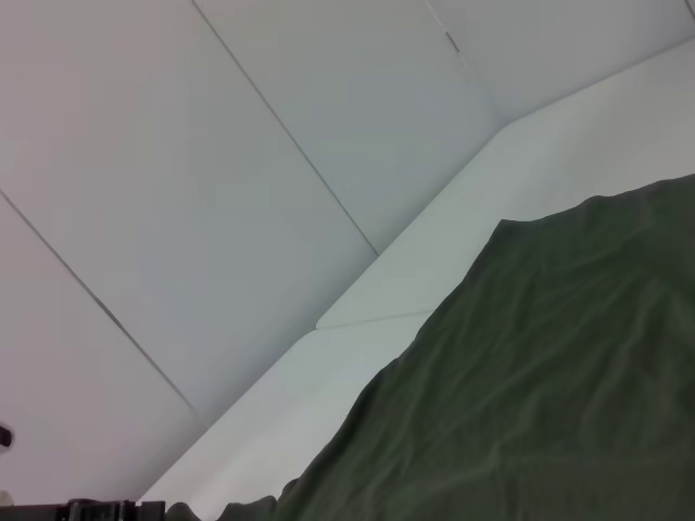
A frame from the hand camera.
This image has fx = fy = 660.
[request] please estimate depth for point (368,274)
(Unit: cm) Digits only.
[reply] 104.2
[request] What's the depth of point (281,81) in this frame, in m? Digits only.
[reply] 1.073
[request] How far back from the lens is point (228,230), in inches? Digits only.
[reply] 39.2
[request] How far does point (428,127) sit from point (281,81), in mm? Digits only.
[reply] 296
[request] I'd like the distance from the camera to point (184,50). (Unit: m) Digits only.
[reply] 0.984
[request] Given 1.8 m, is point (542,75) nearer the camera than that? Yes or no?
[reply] yes
